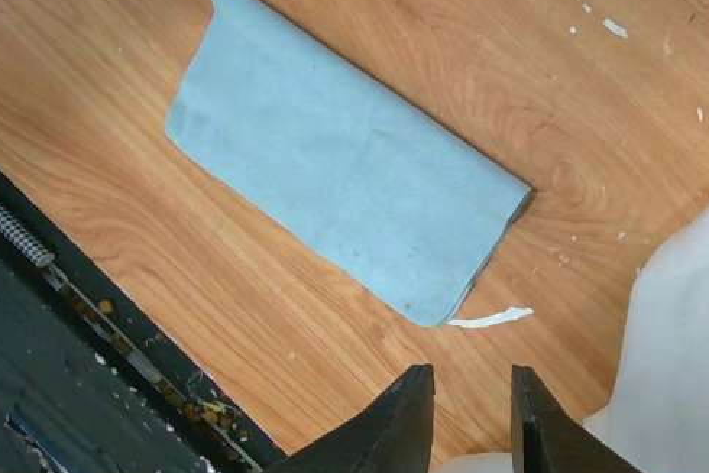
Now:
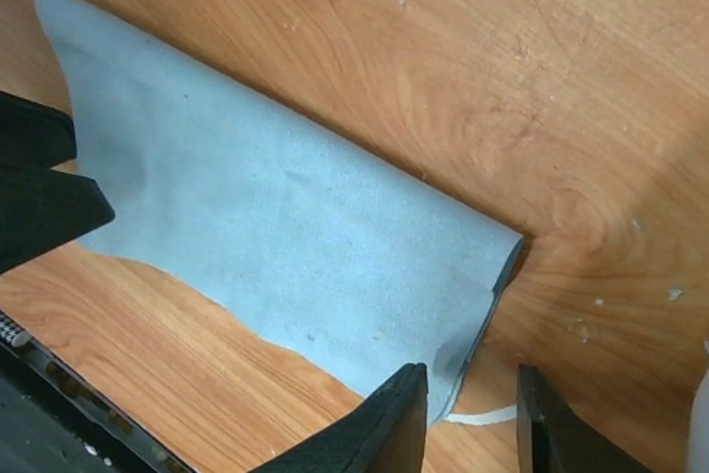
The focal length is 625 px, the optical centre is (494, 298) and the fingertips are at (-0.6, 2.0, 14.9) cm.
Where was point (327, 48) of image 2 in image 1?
[422, 55]
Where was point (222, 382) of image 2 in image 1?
[262, 293]
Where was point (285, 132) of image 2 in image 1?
[381, 101]
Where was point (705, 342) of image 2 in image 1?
[636, 268]
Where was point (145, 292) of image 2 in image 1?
[214, 214]
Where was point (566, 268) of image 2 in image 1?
[555, 214]
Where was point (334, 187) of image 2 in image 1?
[409, 142]
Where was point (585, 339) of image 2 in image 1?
[560, 263]
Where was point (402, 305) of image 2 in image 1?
[436, 232]
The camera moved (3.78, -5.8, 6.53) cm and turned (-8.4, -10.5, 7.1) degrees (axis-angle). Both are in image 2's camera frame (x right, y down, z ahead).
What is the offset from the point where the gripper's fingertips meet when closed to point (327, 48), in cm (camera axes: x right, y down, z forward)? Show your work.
Match in image 1: (422, 55)
Lens distortion: small
With the camera's turn undone = (422, 55) rotated by (8.4, 10.5, -7.1) degrees = (499, -50)
Shift in x = 499 - 327 = 172 px
Pixels from centre = 499 - 494 = 5 px
Depth = (focal length · move right - pixels from centre · move ahead) / shift = (625 · 3.78 - 5 · 6.53) / 172 = (2362.5 - 32.65) / 172 = 2329.85 / 172 = 13.5 cm
Right of the camera = (x - centre x) · depth / focal length = (327 - 494) · 13.5 / 625 = -3.6 cm
Down from the camera = (y - centre y) · depth / focal length = (48 - 298) · 13.5 / 625 = -5.4 cm
Offset = (right, down, depth) - fingertips = (-3.6, -5.4, 13.5) - (-0.6, 2.0, 14.9) = (-3.0, -7.4, -1.4) cm
If I closed now, would that point be between the fingertips? no
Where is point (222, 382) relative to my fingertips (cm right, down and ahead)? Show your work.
Match in image 1: (262, 293)
Lens distortion: small
With the camera's turn undone = (262, 293) rotated by (8.4, 10.5, -7.1) degrees = (379, 224)
Shift in y = 224 - 382 = -158 px
Pixels from centre = 224 - 298 = -74 px
Depth = (focal length · move down - pixels from centre · move ahead) / shift = (625 · (-5.8) - (-74) · 6.53) / (-158) = (-3625 - (-483.22)) / (-158) = -3141.78 / (-158) = 19.9 cm
Right of the camera = (x - centre x) · depth / focal length = (222 - 494) · 19.9 / 625 = -8.7 cm
Down from the camera = (y - centre y) · depth / focal length = (382 - 298) · 19.9 / 625 = 2.7 cm
Offset = (right, down, depth) - fingertips = (-8.7, 2.7, 19.9) - (-0.6, 2.0, 14.9) = (-8.1, 0.7, 5.0) cm
If I closed now, would that point be between the fingertips? no
